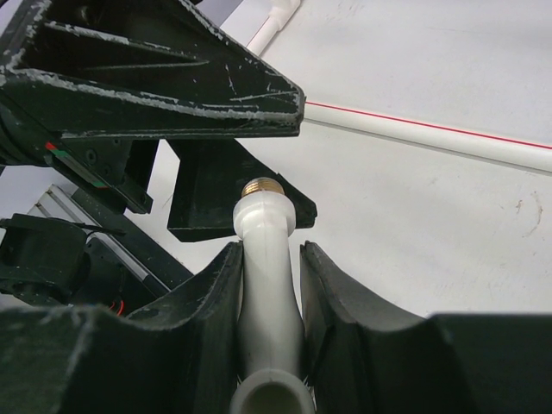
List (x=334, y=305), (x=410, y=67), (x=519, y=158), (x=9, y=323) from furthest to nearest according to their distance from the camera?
(x=410, y=67), (x=519, y=158), (x=334, y=305), (x=9, y=323)

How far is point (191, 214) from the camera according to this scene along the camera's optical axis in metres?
0.176

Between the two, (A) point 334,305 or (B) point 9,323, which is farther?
(A) point 334,305

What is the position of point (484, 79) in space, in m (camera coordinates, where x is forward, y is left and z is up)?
(0.377, -0.235, 0.149)

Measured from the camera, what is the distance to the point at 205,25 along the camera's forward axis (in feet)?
0.348

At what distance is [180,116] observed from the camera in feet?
0.319

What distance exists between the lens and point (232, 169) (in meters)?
0.182

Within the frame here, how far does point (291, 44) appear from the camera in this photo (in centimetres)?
55.1

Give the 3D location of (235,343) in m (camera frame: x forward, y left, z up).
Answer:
(0.097, 0.012, -0.038)

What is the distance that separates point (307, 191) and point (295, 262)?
88 mm

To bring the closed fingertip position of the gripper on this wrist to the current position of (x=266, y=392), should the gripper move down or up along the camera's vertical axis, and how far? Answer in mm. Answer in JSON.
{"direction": "down", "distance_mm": 29}

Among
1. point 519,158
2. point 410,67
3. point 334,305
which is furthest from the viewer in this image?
point 410,67

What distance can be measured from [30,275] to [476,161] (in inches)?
17.65

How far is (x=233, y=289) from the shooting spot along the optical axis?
0.314 feet

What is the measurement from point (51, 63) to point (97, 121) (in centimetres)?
2.0

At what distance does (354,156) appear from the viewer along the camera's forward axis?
1.304 ft

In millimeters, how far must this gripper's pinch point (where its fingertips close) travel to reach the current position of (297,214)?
24

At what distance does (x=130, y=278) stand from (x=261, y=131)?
406 millimetres

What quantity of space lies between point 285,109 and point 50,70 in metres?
0.068

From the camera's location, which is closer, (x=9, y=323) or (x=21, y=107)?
(x=9, y=323)

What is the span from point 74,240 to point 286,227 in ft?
1.013

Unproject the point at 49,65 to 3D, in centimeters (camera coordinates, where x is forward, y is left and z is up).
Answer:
(9.6, 6.5, 4.2)

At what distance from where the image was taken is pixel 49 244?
0.334 metres

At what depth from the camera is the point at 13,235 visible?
0.319m

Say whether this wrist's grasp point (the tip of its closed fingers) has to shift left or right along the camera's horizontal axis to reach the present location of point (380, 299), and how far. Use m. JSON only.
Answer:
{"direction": "right", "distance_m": 0.028}

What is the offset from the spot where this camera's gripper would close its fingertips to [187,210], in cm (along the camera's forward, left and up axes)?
(2.8, 4.6, 1.8)

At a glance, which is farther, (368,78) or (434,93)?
(368,78)
